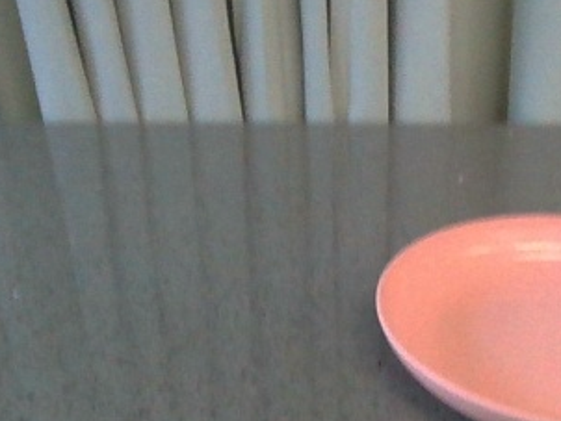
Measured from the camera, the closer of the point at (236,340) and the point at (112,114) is the point at (236,340).
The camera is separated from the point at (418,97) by 0.703 metres.
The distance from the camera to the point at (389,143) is 0.653 metres.
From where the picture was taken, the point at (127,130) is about 0.716 metres away.
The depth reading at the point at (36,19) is 0.717 metres.
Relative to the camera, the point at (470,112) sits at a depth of 0.722 metres.
